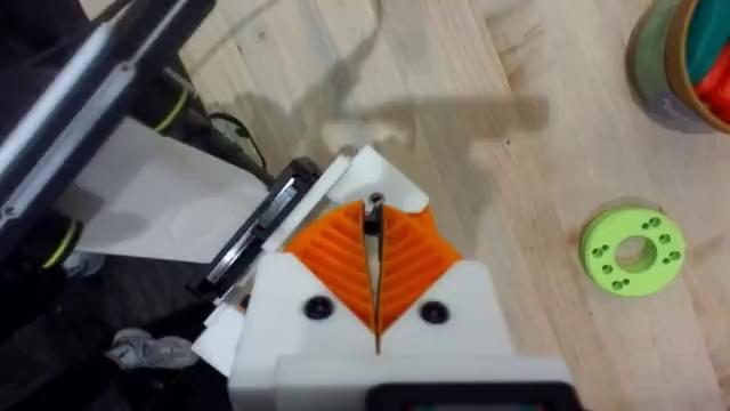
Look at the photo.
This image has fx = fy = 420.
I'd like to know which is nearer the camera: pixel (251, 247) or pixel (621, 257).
Pixel (251, 247).

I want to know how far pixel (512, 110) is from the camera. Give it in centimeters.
Approximately 40.1 centimetres.

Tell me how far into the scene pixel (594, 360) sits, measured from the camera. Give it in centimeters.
Approximately 44.3 centimetres.

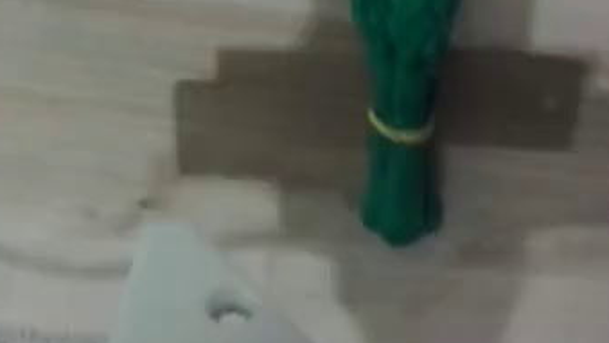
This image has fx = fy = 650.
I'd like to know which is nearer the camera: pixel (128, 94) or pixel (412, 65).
Pixel (412, 65).

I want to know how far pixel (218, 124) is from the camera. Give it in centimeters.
Approximately 22.3 centimetres.

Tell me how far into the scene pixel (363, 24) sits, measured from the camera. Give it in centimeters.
Approximately 19.1 centimetres.

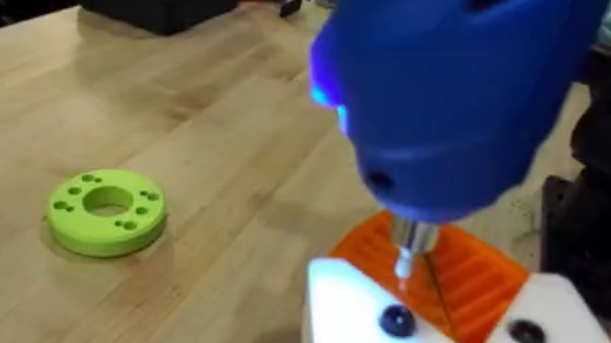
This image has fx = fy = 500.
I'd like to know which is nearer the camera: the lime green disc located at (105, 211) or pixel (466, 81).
Pixel (466, 81).

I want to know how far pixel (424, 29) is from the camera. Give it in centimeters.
Approximately 8.5 centimetres.

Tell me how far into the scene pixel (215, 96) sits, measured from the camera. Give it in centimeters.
Approximately 60.7 centimetres.

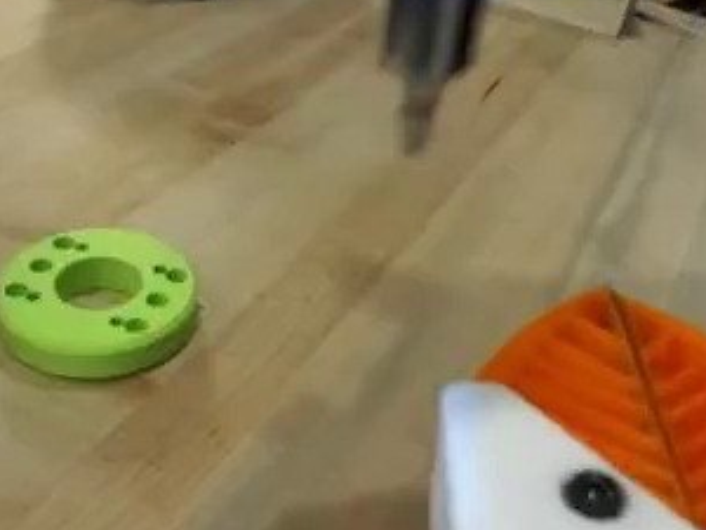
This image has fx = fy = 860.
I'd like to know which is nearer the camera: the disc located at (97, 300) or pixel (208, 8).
The disc located at (97, 300).

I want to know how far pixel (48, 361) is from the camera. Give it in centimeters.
Approximately 36.9 centimetres.

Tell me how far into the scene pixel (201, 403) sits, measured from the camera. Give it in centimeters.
Approximately 37.4 centimetres.

